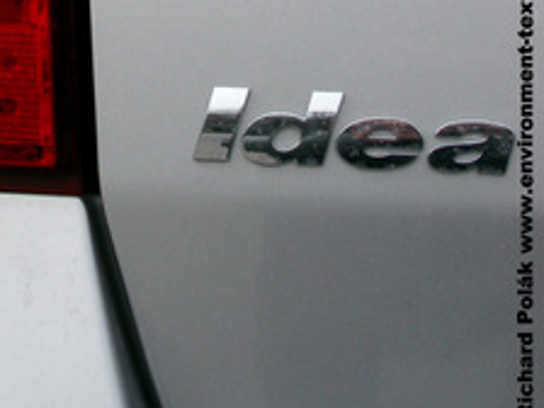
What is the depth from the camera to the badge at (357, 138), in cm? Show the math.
Opposite edges: (201, 124), (516, 140)
Physical span across the line of sight ≈ 14.5 cm
Span in pixels = √((516 - 201)² + (140 - 124)²) = 315 px
Focal length ≈ 2850 px
Distance from the camera = focal length × physical span / span in pixels = 2850 × 14.5 / 315 = 131.2 cm
